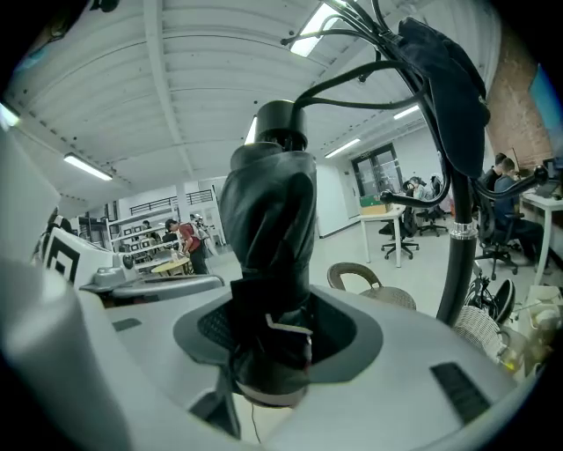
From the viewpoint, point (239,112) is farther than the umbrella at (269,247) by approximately 1.7 m.
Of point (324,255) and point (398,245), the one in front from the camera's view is point (398,245).
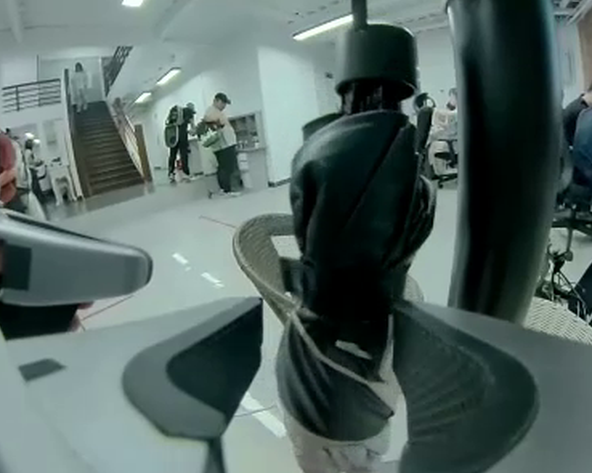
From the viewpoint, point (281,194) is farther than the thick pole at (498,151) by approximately 3.5 m.
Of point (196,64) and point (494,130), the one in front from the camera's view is point (494,130).
